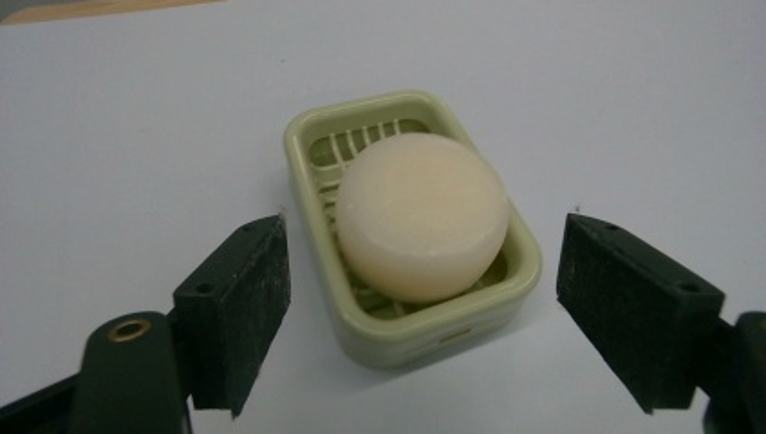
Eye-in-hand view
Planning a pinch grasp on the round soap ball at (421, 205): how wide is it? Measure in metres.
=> 0.065 m
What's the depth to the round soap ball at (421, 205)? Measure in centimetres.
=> 14.3 cm
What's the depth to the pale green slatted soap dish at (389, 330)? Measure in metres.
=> 0.135 m
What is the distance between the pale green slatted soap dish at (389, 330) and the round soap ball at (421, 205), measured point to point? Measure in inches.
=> 1.8 in
